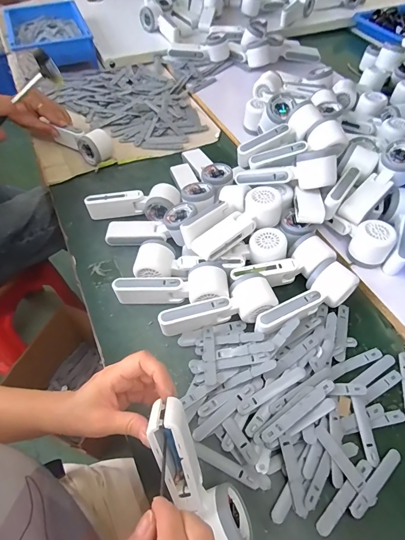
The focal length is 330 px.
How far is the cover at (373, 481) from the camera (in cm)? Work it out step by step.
Endpoints: (398, 451), (354, 518)
Real size ~ 8.8 cm
Size in the image = sqrt((398 - 354)**2 + (518 - 451)**2) = 80 px
Distance from the camera = focal length * real size / size in the image = 330 * 8.8 / 80 = 36.3 cm
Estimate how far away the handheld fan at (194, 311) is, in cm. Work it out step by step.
Endpoints: (158, 317), (229, 295)
Real size ~ 10.7 cm
Size in the image = sqrt((229 - 158)**2 + (317 - 295)**2) = 74 px
Distance from the camera = focal length * real size / size in the image = 330 * 10.7 / 74 = 47.7 cm
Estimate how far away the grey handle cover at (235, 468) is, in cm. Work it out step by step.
Endpoints: (194, 445), (270, 488)
Real size ~ 9.9 cm
Size in the image = sqrt((270 - 194)**2 + (488 - 445)**2) = 87 px
Distance from the camera = focal length * real size / size in the image = 330 * 9.9 / 87 = 37.6 cm
